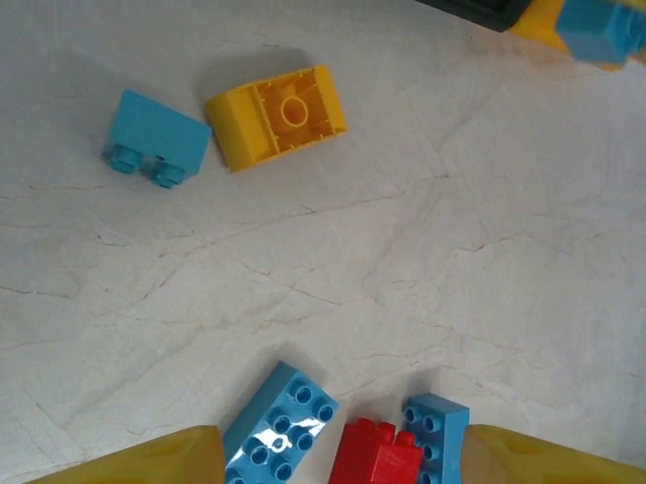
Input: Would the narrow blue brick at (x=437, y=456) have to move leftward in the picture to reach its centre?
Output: yes
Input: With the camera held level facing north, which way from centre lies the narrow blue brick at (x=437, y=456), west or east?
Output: east
